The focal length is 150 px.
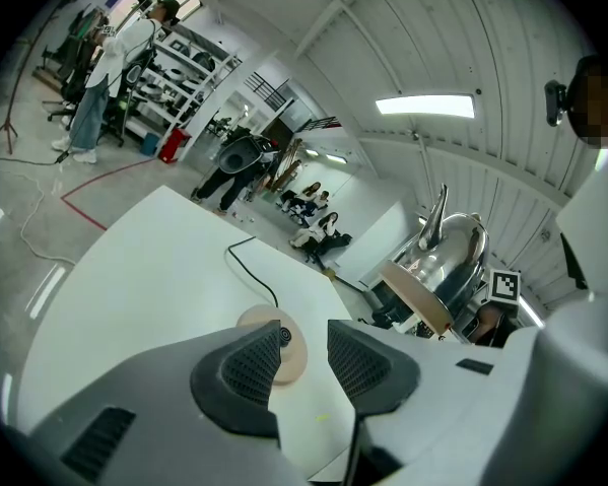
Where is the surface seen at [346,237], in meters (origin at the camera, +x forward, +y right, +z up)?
(3.413, 0.966, 0.117)

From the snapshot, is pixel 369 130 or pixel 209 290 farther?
pixel 369 130

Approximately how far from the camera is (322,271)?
3.511 meters

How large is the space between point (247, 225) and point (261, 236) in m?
0.294

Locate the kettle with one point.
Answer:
[452, 252]

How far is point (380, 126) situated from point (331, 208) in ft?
8.051

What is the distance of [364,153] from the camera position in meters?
3.236

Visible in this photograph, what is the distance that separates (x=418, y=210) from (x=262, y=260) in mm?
4296

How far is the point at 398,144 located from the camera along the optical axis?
2.108 metres

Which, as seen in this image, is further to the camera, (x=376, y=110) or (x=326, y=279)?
(x=376, y=110)

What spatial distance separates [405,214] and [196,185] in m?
4.487

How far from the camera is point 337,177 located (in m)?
4.866

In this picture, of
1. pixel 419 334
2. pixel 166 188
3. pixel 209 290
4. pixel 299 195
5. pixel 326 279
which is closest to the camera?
pixel 209 290

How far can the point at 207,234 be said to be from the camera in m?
0.363

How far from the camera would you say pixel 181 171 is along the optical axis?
1.994 metres

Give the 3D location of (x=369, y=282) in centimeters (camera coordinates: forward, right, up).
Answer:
(473.1, 216.5, -129.7)

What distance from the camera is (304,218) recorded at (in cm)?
432.8

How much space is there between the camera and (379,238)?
3565mm
